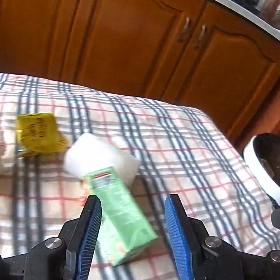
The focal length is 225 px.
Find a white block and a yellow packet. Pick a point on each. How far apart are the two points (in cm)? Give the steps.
White block: at (99, 159), depth ≈ 26.8 cm
Yellow packet: at (37, 134), depth ≈ 24.4 cm
Gap across the image ≈ 7.7 cm
Depth gap = 26.8 − 24.4 = 2.4 cm
Total distance = √(gap across the image² + depth gap²) = √(7.7² + 2.4²) = 8.1 cm
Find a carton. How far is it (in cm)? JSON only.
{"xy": [124, 218], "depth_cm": 18.5}
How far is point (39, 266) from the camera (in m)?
0.062
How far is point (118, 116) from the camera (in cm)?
38.4
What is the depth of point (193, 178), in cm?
34.2
